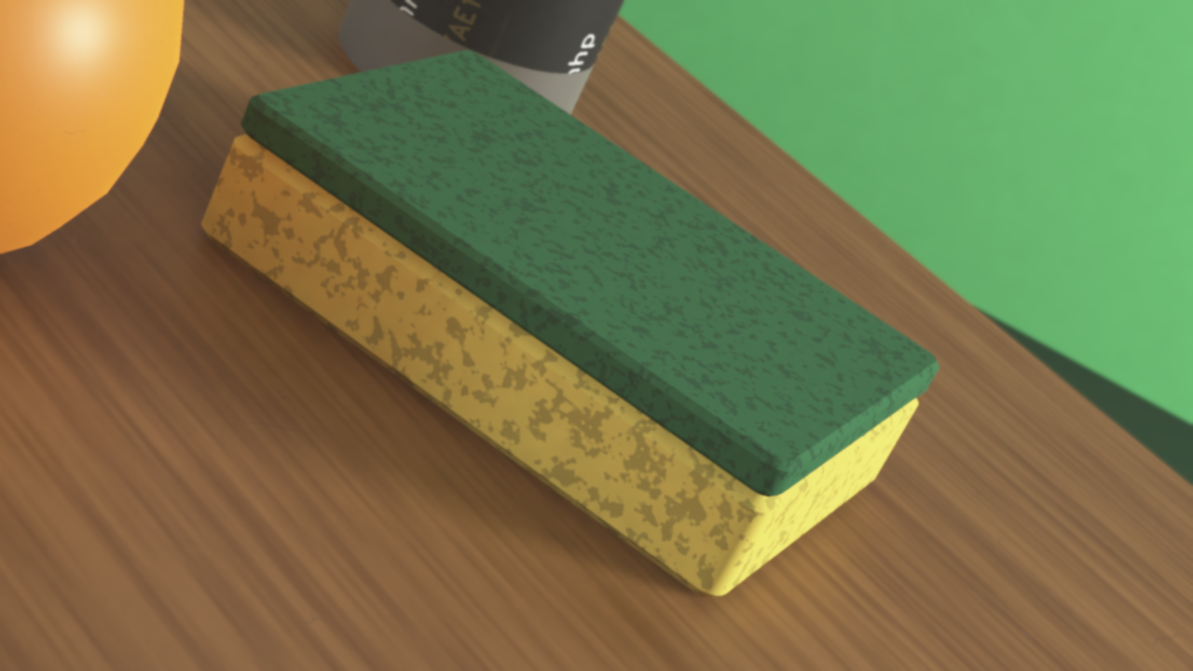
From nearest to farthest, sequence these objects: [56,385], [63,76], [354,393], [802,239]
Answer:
[63,76]
[56,385]
[354,393]
[802,239]

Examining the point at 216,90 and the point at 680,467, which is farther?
the point at 216,90

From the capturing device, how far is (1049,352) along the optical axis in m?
1.25

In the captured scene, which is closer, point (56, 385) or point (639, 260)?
point (56, 385)

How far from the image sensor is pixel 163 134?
350mm

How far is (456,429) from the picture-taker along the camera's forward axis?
0.31 meters

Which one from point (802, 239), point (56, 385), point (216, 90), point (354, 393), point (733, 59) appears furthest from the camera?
point (733, 59)

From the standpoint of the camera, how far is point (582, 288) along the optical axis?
0.31m

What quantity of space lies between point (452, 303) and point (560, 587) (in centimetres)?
4.5

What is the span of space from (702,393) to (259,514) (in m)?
0.06

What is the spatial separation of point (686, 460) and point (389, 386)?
0.05 meters

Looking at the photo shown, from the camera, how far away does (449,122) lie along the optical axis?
0.34 meters

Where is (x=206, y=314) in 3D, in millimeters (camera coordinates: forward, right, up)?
(309, -55, 3)

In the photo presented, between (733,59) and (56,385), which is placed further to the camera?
(733,59)

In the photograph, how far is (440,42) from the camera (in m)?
0.40

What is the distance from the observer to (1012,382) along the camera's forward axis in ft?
1.35

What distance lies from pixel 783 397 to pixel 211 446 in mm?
80

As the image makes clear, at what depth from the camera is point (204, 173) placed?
1.131 ft

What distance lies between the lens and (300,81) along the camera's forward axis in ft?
1.28

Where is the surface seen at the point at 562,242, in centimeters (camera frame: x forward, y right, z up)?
(31.8, -0.5, 1.3)

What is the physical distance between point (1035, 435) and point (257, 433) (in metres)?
0.16

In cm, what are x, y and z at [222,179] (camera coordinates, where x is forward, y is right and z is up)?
(32.2, -5.5, 2.3)

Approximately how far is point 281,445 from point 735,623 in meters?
0.07
